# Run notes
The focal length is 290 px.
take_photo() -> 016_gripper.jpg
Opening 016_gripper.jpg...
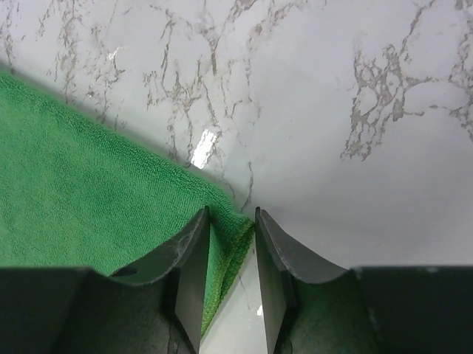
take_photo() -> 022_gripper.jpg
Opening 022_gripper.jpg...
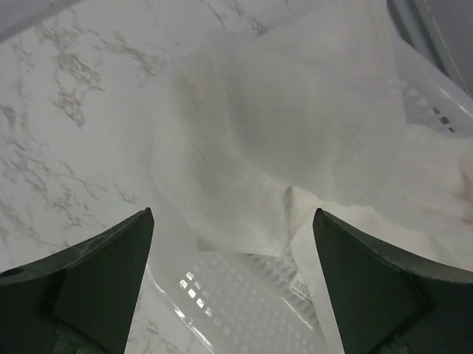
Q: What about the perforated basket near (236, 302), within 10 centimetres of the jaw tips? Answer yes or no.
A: no
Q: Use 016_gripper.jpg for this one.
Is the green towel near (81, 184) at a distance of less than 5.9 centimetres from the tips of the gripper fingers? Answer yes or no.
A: no
